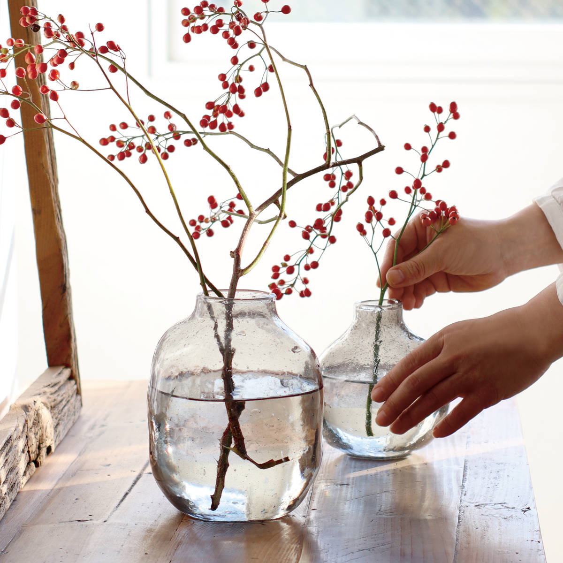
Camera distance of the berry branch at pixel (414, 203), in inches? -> 42 inches
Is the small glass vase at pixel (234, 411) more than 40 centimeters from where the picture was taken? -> yes
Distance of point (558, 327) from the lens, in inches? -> 37 inches
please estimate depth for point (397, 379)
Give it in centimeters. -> 95 centimeters
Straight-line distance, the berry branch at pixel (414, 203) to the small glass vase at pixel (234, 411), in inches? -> 12 inches
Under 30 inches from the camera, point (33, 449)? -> no
